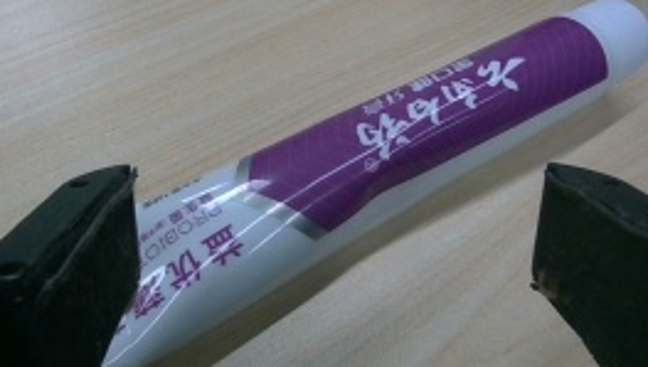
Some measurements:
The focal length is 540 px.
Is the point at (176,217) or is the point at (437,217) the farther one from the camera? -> the point at (437,217)
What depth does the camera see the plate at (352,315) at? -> no plate in view
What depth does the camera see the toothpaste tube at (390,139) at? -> 13.8 centimetres
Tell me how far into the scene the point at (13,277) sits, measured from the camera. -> 5.9 centimetres
